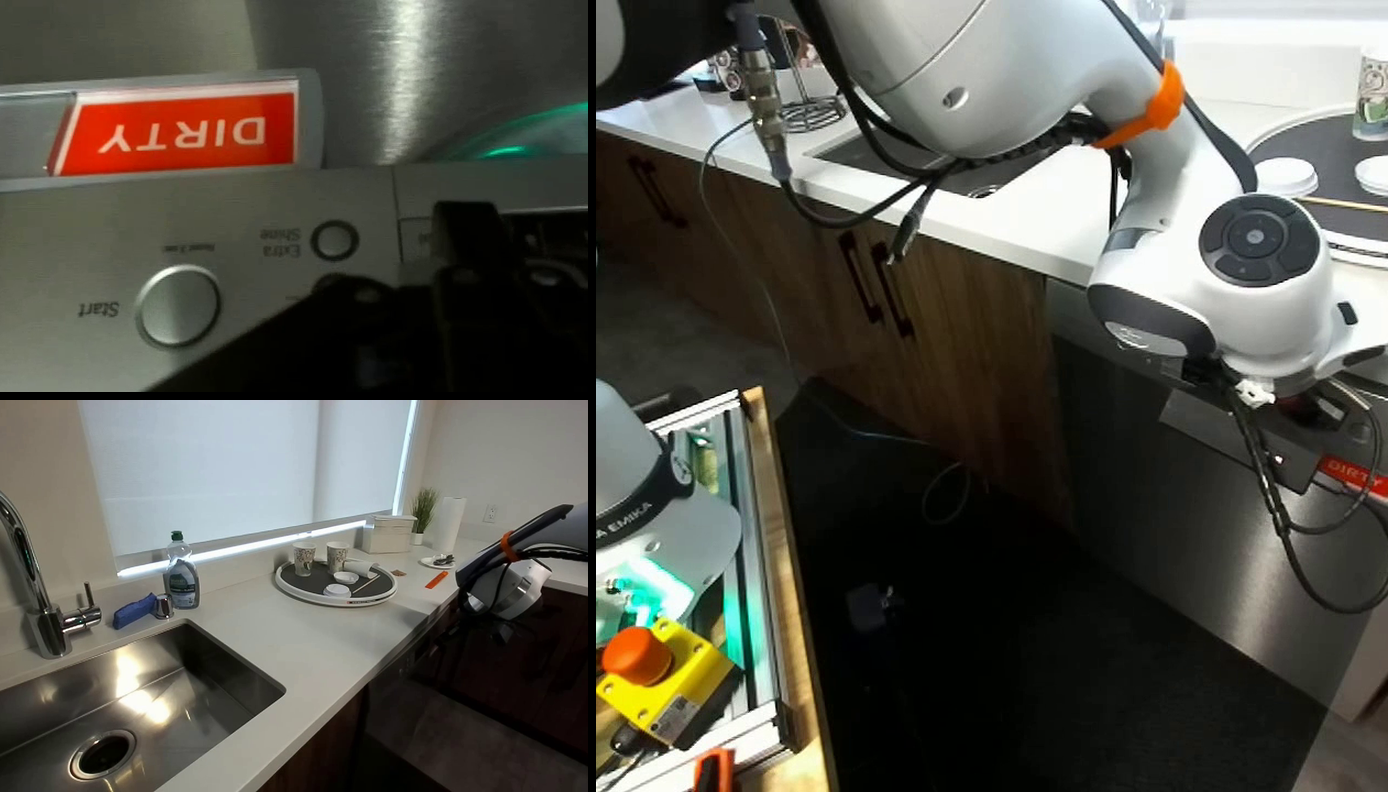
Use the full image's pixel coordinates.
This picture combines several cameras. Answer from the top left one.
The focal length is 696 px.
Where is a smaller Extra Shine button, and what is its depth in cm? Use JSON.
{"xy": [335, 239], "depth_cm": 19.1}
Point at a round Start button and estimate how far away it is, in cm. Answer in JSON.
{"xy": [177, 307], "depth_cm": 18.2}
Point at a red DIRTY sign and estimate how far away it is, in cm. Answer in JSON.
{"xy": [180, 131], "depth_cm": 23.3}
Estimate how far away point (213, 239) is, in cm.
19.4
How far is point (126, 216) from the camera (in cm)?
20.1
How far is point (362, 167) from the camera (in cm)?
20.6
